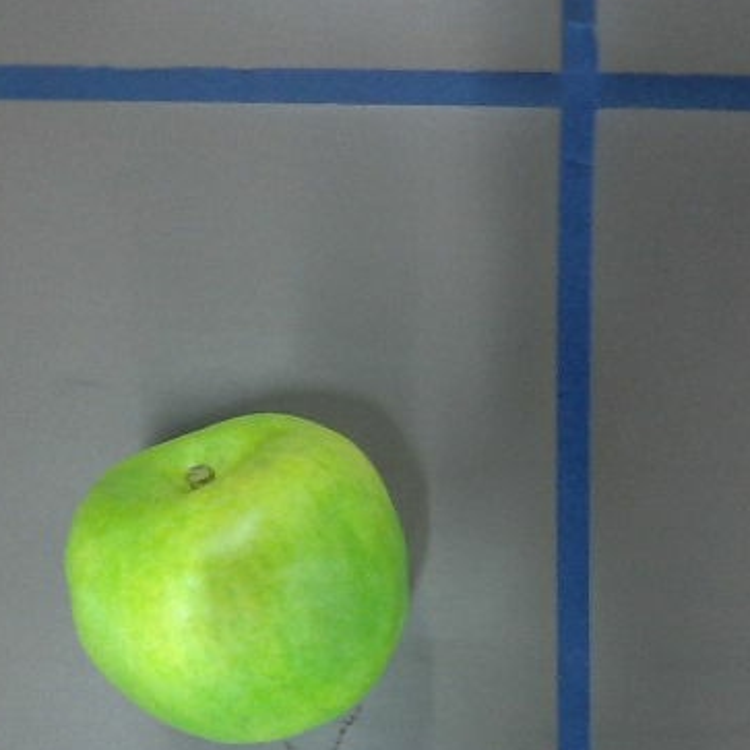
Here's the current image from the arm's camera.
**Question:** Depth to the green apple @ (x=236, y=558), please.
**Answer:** Depth: 21.8 cm.

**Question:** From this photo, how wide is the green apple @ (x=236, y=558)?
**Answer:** 8.1 cm, roughly.

